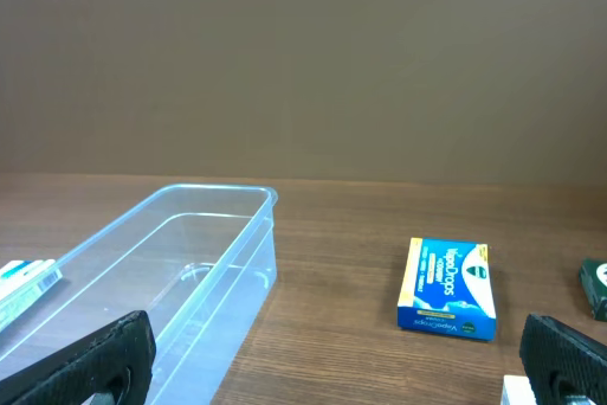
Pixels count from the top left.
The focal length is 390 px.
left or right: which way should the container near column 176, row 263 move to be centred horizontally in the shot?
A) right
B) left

A)

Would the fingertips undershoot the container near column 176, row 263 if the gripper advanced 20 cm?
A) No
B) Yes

B)

